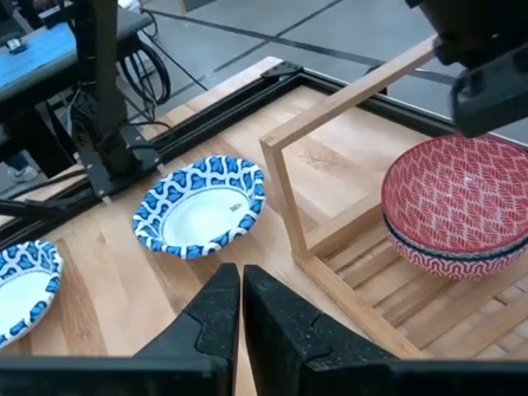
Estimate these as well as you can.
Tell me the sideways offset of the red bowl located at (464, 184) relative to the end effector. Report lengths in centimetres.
21.0 cm to the right
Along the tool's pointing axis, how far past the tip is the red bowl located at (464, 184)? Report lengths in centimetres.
22.2 cm
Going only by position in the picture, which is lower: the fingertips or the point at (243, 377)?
the point at (243, 377)
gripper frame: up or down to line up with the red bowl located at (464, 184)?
down
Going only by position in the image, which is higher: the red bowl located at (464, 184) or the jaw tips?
the red bowl located at (464, 184)
